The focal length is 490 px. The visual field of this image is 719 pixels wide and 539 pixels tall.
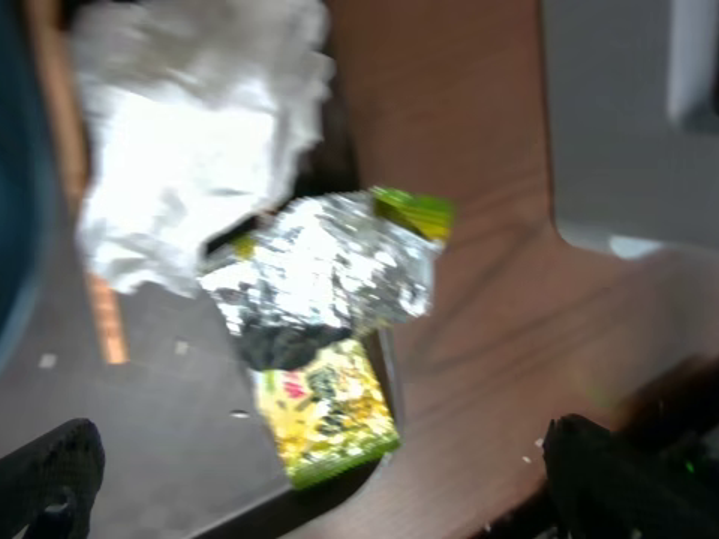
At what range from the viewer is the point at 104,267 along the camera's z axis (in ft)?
0.489

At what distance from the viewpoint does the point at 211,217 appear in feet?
0.553

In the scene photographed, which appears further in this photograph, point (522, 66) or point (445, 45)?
point (522, 66)

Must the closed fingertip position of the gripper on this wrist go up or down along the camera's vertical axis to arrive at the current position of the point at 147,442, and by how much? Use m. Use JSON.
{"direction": "down", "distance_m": 0.040}

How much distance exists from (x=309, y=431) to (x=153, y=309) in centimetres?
9.2

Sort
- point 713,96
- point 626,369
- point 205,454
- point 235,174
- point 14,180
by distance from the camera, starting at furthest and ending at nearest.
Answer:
point 626,369 → point 205,454 → point 713,96 → point 235,174 → point 14,180

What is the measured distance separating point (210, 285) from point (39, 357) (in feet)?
0.223

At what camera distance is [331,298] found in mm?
198

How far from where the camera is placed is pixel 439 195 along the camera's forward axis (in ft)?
0.747

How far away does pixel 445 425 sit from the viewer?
0.281 m

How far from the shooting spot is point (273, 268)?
0.609 ft

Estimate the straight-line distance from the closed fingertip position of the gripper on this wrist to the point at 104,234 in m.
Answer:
0.101

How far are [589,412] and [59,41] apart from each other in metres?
0.357

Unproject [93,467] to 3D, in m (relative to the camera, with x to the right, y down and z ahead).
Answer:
(-0.051, 0.038, 0.089)

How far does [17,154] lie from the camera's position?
118 mm

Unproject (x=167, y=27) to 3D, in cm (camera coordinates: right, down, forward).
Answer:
(-5.6, -7.0, 13.7)

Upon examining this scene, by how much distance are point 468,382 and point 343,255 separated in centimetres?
13.0

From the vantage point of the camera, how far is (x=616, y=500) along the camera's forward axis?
0.255ft

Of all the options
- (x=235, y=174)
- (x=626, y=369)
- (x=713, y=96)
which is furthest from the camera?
(x=626, y=369)

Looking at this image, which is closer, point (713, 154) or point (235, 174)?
point (235, 174)

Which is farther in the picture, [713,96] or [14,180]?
[713,96]

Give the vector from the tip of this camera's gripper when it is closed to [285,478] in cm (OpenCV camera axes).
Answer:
(-2.9, 6.9, 14.3)

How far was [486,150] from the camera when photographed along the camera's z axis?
23.1 cm

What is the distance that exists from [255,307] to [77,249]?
0.220 ft

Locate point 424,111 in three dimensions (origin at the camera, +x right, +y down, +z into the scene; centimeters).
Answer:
(2.7, -6.7, 21.0)

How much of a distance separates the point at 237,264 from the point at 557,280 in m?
0.188

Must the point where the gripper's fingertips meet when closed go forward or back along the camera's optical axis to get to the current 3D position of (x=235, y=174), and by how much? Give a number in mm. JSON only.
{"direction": "forward", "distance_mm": 68}
